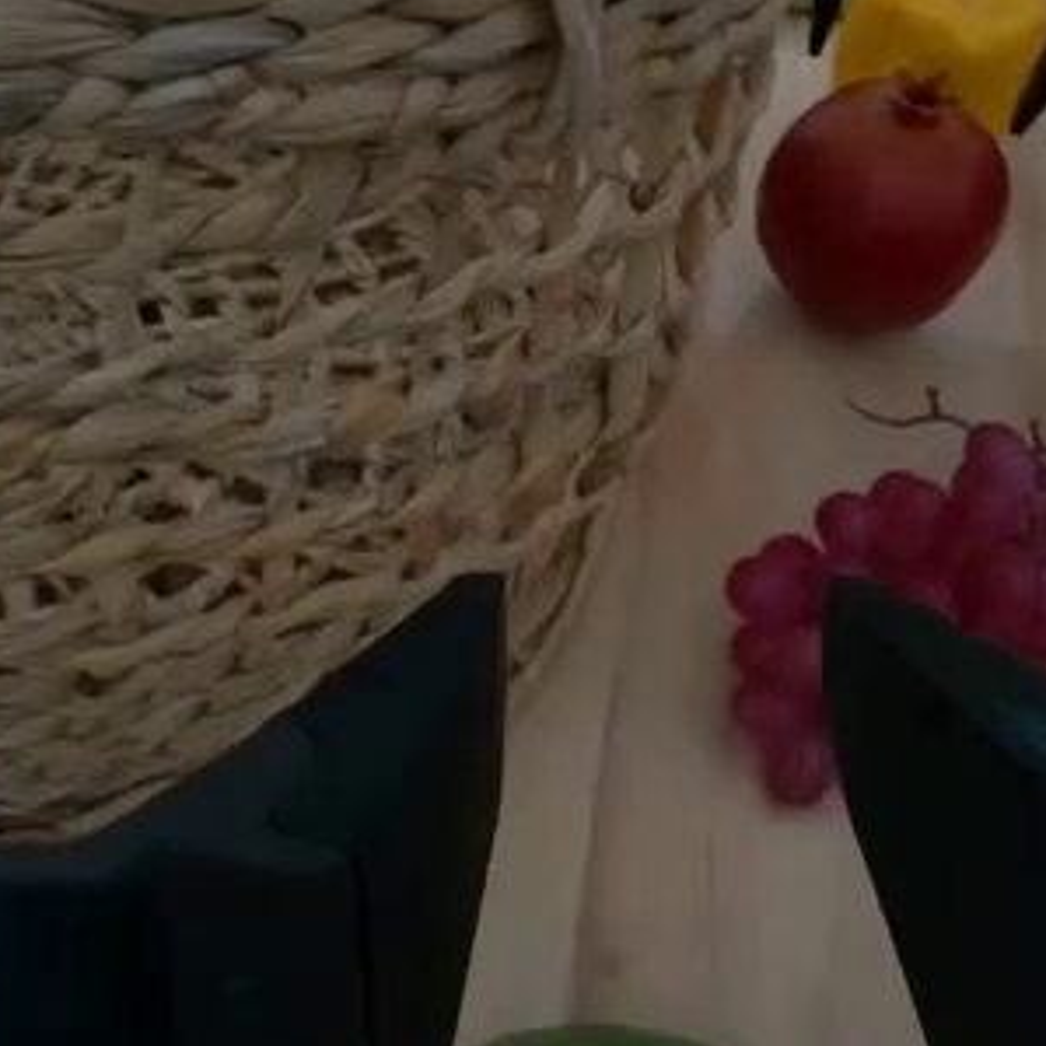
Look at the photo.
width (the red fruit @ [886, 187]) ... 8.0 cm
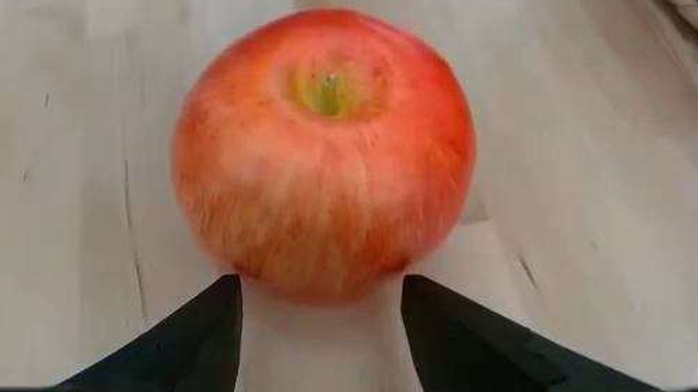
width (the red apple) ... 6.9 cm
